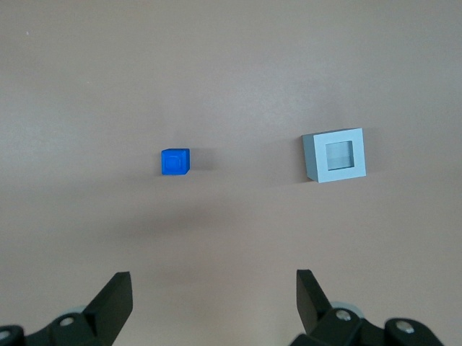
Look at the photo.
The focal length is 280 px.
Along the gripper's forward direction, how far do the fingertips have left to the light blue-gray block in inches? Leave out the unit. 14.6
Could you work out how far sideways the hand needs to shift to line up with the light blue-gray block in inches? 7.6 to the right
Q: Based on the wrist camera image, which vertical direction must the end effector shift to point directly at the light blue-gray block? up
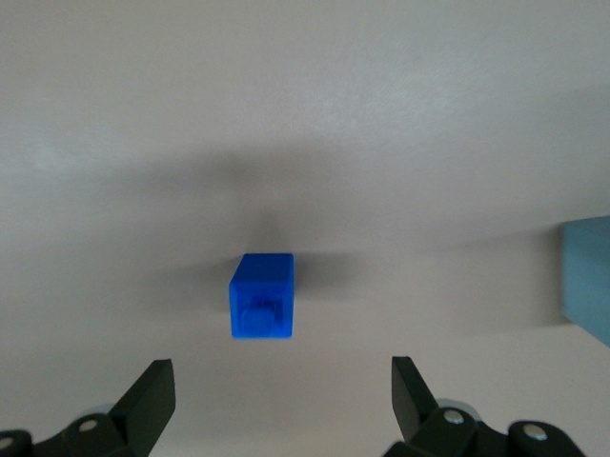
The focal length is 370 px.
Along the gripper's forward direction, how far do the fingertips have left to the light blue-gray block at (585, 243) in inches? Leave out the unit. 5.6
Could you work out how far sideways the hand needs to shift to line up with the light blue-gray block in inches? 9.1 to the right
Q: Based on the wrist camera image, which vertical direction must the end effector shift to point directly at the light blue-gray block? up
